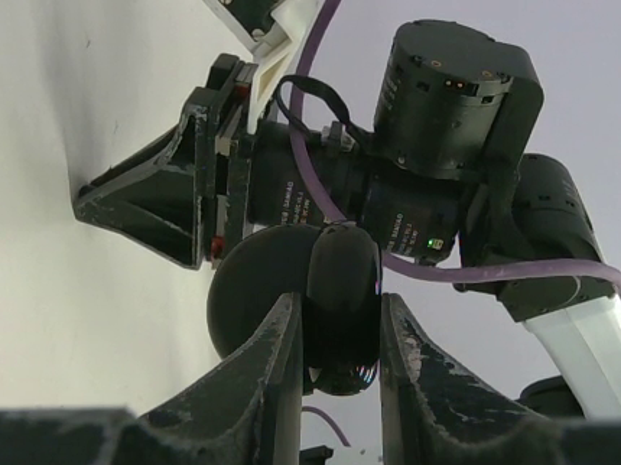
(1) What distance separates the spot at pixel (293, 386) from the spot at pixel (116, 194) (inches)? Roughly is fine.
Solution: Approximately 10 in.
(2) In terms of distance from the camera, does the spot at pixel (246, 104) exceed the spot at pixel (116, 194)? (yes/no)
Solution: no
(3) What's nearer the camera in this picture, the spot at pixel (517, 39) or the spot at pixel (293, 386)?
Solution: The spot at pixel (293, 386) is closer to the camera.
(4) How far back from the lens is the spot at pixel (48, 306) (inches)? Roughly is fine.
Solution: That's 12 in.
